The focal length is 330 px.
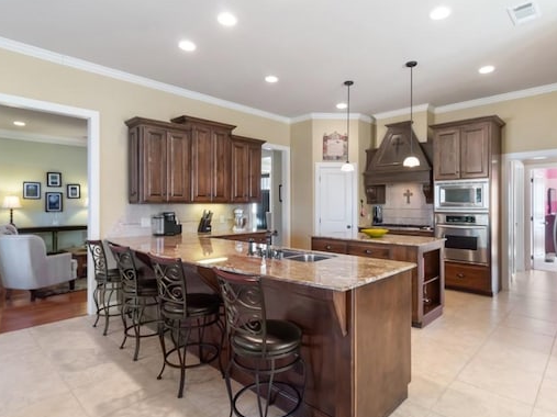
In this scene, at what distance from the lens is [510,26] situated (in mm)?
2947

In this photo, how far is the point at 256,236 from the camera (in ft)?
16.7

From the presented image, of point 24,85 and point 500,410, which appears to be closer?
point 500,410

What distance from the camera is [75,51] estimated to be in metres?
3.81

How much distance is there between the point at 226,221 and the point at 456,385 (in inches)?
160

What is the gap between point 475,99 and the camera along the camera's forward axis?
5025 mm

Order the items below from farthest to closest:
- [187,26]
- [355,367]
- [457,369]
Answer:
[187,26] > [457,369] > [355,367]

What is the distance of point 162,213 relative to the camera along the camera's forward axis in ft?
15.4

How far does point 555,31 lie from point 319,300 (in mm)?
3533

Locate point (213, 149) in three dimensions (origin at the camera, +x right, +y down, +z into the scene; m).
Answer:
(-0.93, -0.86, 4.89)

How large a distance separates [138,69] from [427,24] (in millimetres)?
3383

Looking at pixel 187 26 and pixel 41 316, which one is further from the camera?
pixel 41 316

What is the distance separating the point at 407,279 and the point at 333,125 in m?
4.37

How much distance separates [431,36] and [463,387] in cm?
317

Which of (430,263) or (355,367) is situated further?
(430,263)

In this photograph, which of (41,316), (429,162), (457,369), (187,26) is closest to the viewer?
(457,369)

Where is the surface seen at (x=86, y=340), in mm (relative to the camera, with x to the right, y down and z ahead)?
(-1858, 1293, 3355)

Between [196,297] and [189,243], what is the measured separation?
4.17ft

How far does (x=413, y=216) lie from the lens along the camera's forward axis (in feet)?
18.8

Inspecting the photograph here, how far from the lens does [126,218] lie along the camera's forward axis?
445cm

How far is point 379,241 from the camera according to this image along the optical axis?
11.7 feet

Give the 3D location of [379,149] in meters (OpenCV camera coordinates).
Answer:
(1.84, -1.06, 5.79)

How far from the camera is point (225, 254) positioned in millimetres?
2790
